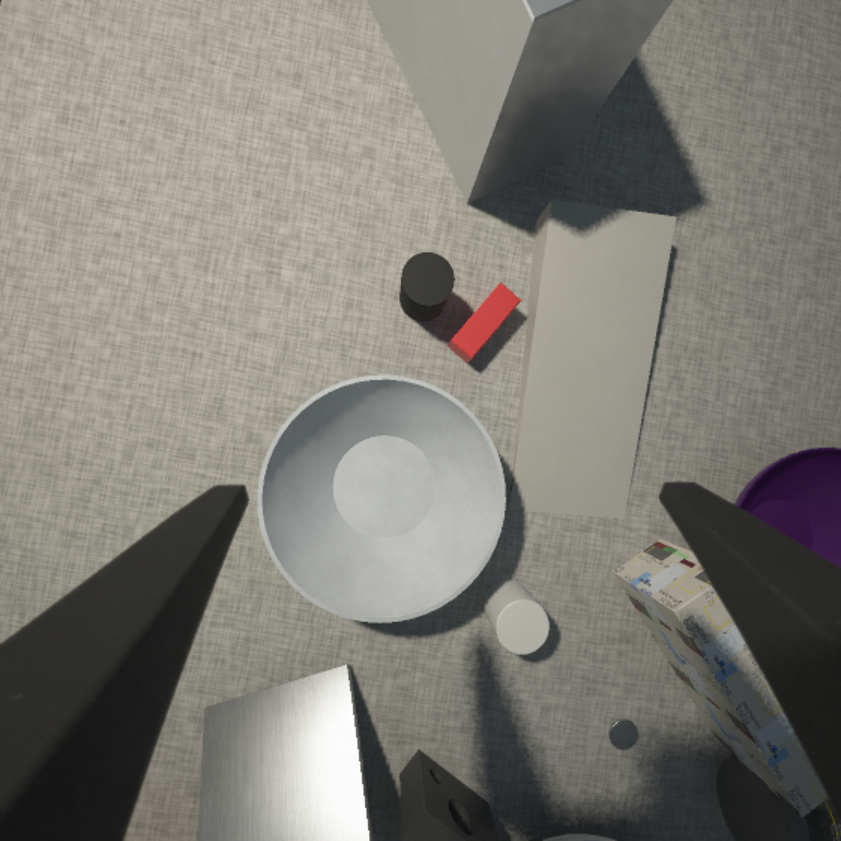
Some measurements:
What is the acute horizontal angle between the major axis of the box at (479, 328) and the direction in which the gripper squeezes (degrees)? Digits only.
50
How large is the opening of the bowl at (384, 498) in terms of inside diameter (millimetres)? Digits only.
136
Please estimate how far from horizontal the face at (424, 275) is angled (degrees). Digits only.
0
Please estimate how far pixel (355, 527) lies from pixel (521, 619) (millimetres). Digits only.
120
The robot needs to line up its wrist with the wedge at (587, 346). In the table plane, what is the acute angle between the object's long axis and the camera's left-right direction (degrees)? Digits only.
84
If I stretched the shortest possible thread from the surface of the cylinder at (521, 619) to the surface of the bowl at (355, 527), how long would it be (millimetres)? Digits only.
35
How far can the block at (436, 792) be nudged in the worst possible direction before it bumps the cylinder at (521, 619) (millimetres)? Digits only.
98
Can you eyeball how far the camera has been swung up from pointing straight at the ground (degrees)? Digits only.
4
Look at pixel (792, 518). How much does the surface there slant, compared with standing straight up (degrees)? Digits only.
90
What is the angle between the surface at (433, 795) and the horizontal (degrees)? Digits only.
90
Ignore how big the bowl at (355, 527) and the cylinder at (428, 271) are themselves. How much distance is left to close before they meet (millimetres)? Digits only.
46
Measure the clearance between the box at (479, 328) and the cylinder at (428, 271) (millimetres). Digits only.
18
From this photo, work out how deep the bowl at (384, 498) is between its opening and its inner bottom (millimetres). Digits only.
46
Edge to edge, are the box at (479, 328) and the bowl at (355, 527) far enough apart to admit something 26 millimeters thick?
yes
